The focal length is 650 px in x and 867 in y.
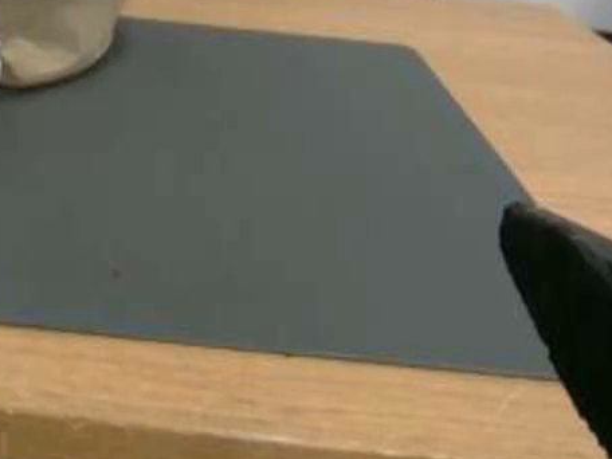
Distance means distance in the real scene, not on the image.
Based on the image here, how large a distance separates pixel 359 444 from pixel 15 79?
291mm

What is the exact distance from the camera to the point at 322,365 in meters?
0.24

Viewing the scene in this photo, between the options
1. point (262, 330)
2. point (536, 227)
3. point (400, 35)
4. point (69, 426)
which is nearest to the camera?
point (536, 227)

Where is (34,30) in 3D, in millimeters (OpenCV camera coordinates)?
(-167, -92, 373)

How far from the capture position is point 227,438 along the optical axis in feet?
0.69

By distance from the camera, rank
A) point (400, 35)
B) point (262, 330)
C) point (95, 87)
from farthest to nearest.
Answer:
point (400, 35) → point (95, 87) → point (262, 330)

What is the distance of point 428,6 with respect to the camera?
73.6 centimetres

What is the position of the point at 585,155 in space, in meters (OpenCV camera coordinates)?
(0.169, -0.035, 0.440)

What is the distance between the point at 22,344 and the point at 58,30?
21.4 cm

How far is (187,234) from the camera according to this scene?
295mm

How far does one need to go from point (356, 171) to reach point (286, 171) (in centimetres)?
4.0

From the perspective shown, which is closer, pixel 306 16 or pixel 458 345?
pixel 458 345

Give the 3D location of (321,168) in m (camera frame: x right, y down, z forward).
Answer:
(0.007, -0.026, 0.369)

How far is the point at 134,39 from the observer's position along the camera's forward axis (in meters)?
0.51

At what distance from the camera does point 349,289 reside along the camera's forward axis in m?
0.28

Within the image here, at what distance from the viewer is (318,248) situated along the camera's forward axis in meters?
0.30

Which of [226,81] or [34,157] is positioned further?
[226,81]

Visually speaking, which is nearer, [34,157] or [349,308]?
[349,308]

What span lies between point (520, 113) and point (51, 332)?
1.185 feet

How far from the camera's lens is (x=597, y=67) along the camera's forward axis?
0.60 meters

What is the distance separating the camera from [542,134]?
456 millimetres

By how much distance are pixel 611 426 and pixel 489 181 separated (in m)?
0.29

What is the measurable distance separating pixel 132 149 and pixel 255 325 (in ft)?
0.46
